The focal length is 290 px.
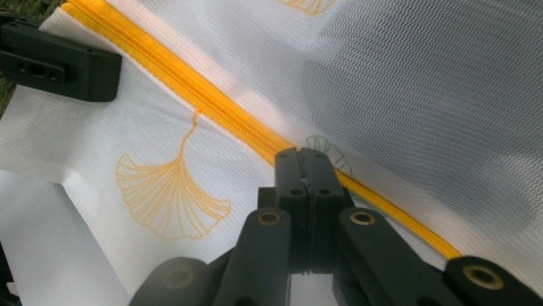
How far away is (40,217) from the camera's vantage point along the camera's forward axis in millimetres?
230

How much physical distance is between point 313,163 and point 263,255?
40mm

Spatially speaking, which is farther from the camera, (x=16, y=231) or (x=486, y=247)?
(x=16, y=231)

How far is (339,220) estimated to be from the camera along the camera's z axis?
6.9cm

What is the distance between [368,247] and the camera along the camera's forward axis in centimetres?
5.9

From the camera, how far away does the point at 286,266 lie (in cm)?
5.5

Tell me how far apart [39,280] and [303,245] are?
0.235 m

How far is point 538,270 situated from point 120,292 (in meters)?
0.209

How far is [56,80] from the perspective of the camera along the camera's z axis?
10.6 centimetres

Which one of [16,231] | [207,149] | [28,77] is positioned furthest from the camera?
[16,231]

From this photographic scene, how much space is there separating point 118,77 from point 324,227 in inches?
4.19

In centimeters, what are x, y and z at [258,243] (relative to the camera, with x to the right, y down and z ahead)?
(-0.3, 1.9, 6.1)

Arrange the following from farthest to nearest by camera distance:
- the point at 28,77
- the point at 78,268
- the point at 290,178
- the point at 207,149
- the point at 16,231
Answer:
the point at 16,231, the point at 78,268, the point at 207,149, the point at 28,77, the point at 290,178

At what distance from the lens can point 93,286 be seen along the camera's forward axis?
0.192 m

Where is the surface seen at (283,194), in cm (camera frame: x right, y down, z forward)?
(0.3, 1.1, 7.6)

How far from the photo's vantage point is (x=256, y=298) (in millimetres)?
48

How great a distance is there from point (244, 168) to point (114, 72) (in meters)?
0.066

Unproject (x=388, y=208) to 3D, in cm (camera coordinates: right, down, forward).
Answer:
(4.9, 2.3, 11.9)

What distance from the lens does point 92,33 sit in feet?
0.373

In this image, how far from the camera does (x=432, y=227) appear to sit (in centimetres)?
10.9

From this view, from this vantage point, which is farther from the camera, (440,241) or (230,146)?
(230,146)

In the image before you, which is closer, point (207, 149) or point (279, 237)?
point (279, 237)

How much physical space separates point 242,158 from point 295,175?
48mm
